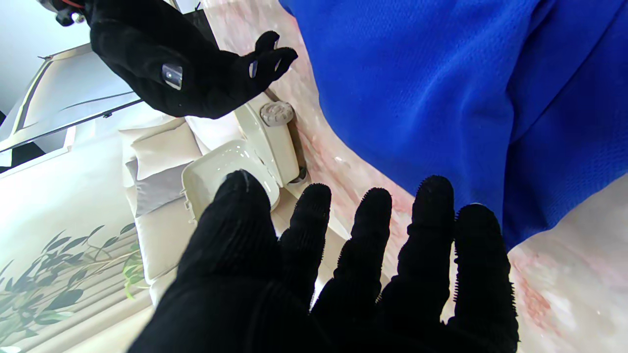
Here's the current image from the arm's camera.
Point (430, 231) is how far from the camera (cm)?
Estimated at 11.4 cm.
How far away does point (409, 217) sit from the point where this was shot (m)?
It's 0.314 m away.
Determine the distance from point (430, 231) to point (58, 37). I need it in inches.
Just about 135.6 in.
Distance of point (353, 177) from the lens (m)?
About 0.402 m from the camera.
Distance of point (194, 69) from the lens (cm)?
Estimated at 21.0 cm.
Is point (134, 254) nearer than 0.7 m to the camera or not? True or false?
true
